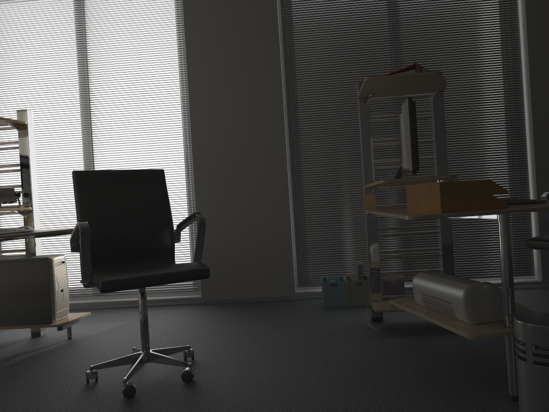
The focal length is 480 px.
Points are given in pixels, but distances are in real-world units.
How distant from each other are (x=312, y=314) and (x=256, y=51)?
2.21 metres

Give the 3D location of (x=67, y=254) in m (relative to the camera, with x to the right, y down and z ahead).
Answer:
(-1.88, 0.44, 4.33)

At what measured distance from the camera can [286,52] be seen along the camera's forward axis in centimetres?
405

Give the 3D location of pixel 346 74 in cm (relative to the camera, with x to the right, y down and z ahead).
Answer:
(61, -111, 402)

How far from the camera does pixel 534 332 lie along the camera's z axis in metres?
1.51

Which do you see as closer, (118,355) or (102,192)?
(102,192)

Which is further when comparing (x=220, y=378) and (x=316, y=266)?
(x=316, y=266)

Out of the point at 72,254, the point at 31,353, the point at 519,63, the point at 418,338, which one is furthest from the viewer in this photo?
the point at 72,254

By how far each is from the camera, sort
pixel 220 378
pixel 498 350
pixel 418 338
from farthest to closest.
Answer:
pixel 418 338, pixel 498 350, pixel 220 378

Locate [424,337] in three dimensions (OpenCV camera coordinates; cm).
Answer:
(85, 74, 269)

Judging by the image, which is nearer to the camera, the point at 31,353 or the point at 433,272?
the point at 433,272

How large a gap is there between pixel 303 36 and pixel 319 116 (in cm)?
70

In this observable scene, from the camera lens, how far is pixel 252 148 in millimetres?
4010

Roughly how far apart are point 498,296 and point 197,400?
1.30m

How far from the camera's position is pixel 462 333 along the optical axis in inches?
70.2

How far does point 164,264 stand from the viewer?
2.59 m

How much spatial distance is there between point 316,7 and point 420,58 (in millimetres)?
982

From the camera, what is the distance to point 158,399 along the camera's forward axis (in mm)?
2035

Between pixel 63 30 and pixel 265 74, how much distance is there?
1930mm

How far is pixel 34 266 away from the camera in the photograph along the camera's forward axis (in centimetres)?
302

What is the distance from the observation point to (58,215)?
13.8ft

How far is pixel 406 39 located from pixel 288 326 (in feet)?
8.38

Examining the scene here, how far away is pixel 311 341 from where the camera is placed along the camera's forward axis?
2752 mm
